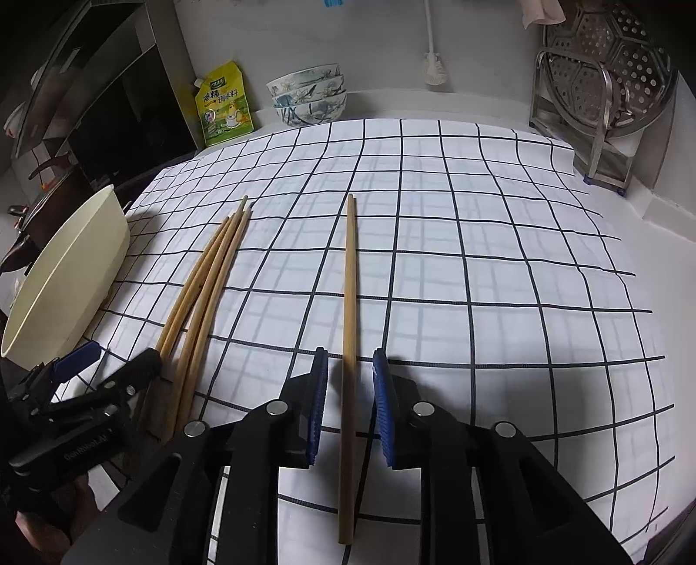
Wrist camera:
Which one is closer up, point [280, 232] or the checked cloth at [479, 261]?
checked cloth at [479, 261]
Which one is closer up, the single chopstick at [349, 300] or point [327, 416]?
point [327, 416]
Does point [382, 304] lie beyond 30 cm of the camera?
no
